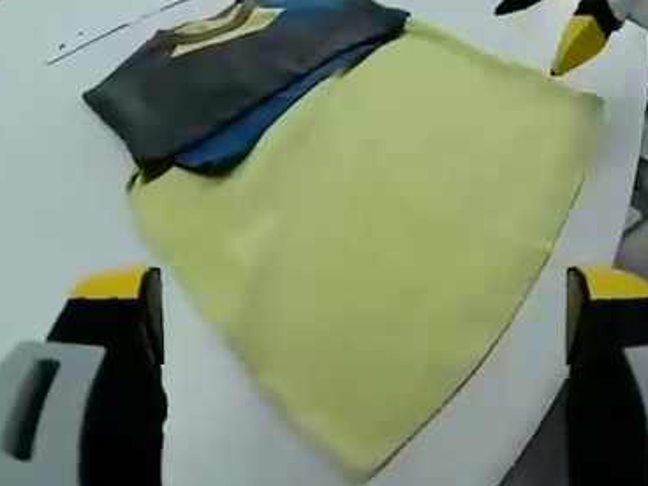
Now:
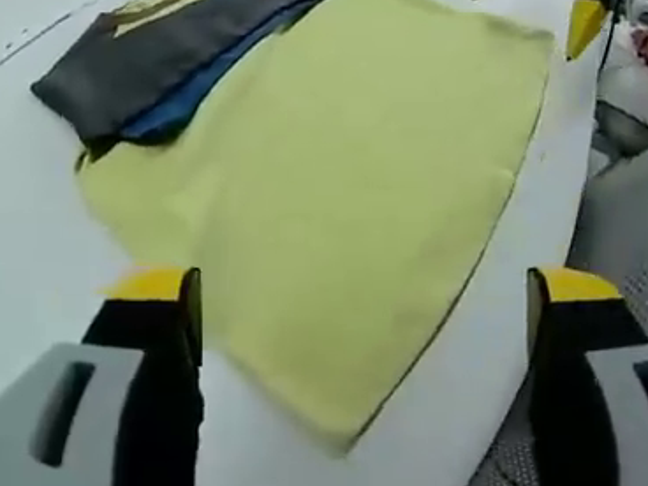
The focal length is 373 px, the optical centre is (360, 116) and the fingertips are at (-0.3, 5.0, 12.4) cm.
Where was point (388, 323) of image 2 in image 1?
[420, 373]
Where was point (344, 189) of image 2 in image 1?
[391, 243]
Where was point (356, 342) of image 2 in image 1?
[387, 388]
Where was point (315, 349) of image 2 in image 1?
[347, 391]
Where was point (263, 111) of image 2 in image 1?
[319, 157]
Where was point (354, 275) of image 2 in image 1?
[393, 327]
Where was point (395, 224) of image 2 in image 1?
[436, 282]
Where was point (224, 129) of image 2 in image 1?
[279, 169]
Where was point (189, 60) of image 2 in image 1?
[248, 95]
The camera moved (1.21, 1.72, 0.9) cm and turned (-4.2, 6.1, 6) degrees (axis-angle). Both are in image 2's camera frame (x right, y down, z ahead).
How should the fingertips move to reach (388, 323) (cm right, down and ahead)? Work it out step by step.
Match in image 1: (420, 373)
Lens distortion: too large to triangulate
Depth: about 15.4 cm
Right of the camera: about 1.3 cm
Down from the camera: about 9.6 cm
From the fingertips = (right, down, depth) - fingertips = (1.3, 9.6, 15.4) - (-0.3, 5.0, 12.4) = (1.6, 4.6, 3.0) cm
Is that point where the fingertips would close? no
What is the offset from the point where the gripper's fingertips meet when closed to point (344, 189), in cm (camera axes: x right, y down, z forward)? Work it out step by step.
Match in image 1: (391, 243)
Lens distortion: too large to triangulate
Depth: about 20.6 cm
Right of the camera = (x - centre x) * depth / focal length = (344 - 360) * 20.6 / 373 = -0.9 cm
Down from the camera = (y - centre y) * depth / focal length = (189 - 116) * 20.6 / 373 = 4.0 cm
From the fingertips = (right, down, depth) - fingertips = (-0.9, 4.0, 20.6) - (-0.3, 5.0, 12.4) = (-0.6, -1.0, 8.2) cm
Is that point where the fingertips would close? no
